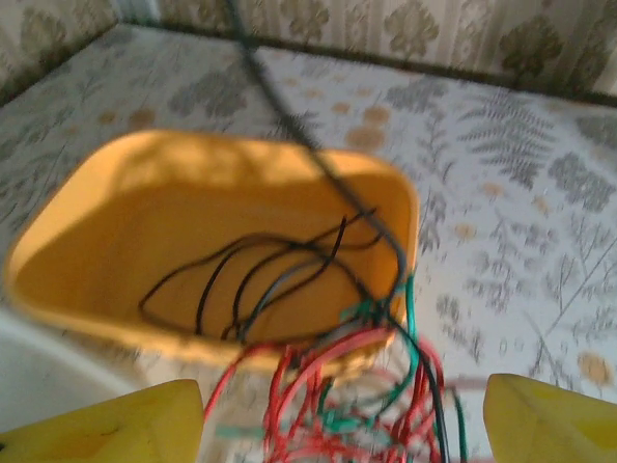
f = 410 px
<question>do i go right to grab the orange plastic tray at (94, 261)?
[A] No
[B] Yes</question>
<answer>[A] No</answer>
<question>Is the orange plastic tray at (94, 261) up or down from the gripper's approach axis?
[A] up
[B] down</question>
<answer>[B] down</answer>
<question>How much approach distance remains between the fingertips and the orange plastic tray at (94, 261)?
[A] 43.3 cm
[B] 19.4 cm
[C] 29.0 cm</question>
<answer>[B] 19.4 cm</answer>
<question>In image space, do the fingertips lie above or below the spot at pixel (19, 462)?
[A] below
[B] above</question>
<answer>[B] above</answer>
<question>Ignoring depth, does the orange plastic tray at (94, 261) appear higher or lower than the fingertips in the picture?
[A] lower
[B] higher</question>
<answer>[B] higher</answer>
